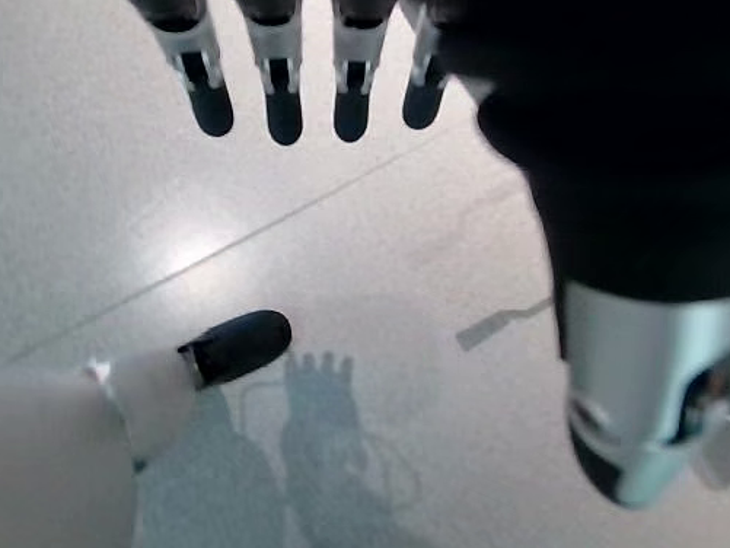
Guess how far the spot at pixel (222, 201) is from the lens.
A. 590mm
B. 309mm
A.

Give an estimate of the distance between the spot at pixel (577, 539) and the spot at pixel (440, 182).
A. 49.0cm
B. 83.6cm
A.

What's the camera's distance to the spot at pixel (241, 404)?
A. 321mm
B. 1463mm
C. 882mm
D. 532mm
D.

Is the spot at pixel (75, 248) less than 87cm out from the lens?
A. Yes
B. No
A.

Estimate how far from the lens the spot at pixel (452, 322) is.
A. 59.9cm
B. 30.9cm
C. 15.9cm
A.

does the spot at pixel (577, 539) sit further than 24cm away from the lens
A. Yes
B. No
A.

